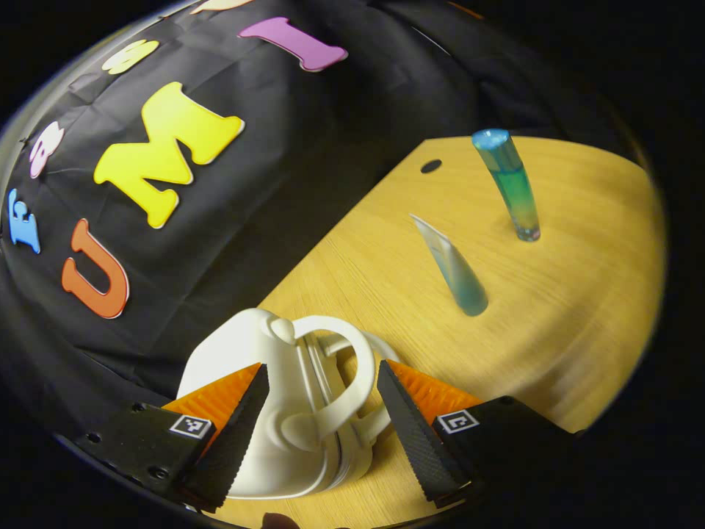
(1) Which is the more faraway one, the spot at pixel (135, 312) or the spot at pixel (166, 199)? Use a full sentence.
Solution: From the camera's viewpoint, the farther of the spot at pixel (135, 312) and the spot at pixel (166, 199) is the spot at pixel (135, 312).
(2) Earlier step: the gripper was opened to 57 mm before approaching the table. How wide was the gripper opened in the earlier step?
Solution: The gripper was opened to 57 mm.
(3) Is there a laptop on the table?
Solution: No, there is no laptop on the table.
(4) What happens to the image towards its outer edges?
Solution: The view is curved by a wide-angle lens and fades to black at the corners.
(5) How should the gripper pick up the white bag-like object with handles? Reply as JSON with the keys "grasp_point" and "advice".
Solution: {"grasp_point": "a handle", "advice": "Close the jaws gently around a handle and lift slowly."}
